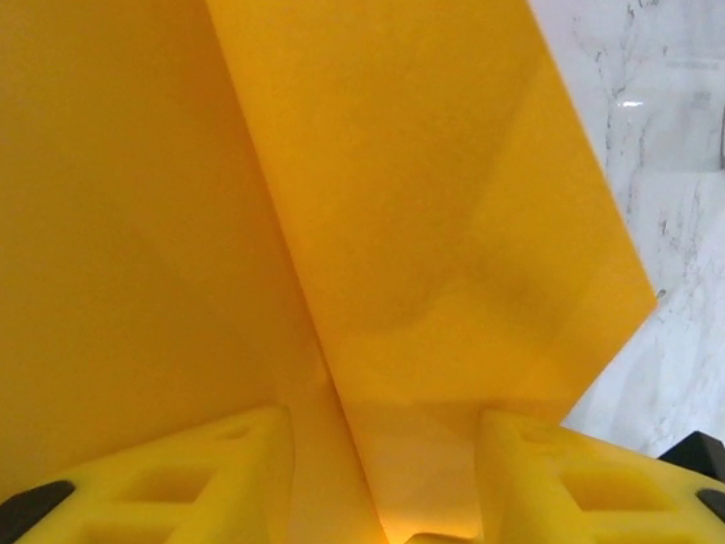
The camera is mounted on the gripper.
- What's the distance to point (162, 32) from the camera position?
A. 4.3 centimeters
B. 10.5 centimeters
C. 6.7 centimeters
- C
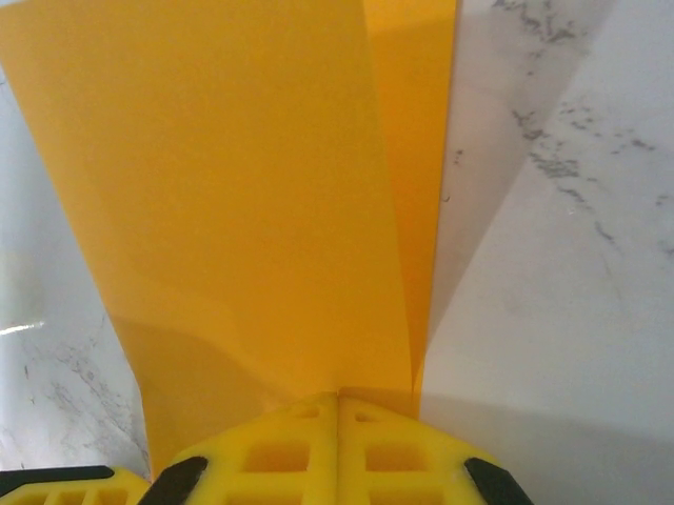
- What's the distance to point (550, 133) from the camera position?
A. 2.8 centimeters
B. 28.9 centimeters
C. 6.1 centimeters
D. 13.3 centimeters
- C
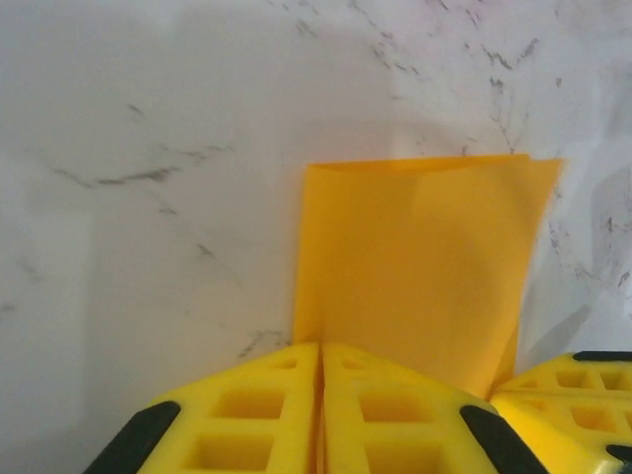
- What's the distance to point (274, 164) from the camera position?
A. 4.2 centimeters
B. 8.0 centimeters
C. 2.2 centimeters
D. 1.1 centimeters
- B
